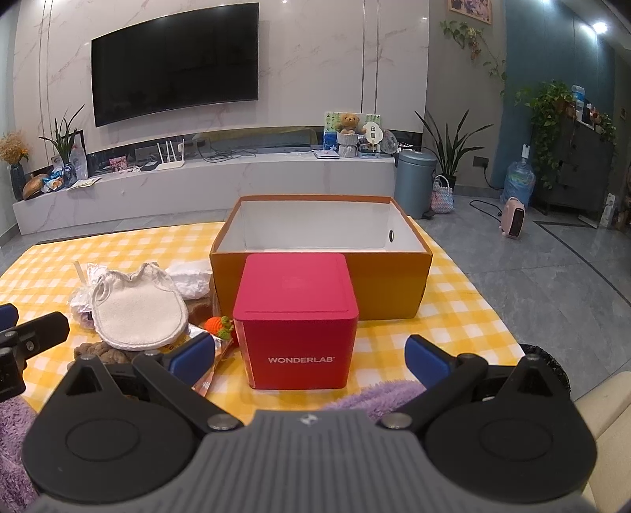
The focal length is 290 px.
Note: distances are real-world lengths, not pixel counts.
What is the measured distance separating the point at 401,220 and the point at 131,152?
80.82 inches

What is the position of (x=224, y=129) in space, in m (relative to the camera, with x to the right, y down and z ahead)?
(-0.591, -0.912, 1.761)

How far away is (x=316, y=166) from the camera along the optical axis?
1734mm

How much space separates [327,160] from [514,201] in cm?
122.0

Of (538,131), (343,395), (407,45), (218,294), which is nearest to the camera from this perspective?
(343,395)

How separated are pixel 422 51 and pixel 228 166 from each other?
5.129 ft

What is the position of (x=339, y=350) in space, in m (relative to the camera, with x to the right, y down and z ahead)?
(0.027, 0.083, 0.284)

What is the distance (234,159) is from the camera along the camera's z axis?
1748 mm

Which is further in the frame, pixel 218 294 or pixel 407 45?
pixel 407 45

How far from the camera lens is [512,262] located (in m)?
1.328

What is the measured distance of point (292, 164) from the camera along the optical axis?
1.712m

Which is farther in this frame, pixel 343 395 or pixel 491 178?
pixel 491 178

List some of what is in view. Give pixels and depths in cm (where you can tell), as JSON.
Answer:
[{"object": "yellow checked cloth", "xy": [465, 300], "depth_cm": 45.2}, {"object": "purple fluffy rug", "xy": [375, 397]}]

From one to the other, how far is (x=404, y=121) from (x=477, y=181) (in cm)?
85.6

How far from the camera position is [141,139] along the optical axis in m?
1.686

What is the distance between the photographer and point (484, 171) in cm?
210.3

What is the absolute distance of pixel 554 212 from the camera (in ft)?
6.824

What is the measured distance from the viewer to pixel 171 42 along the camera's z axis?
1.277 meters
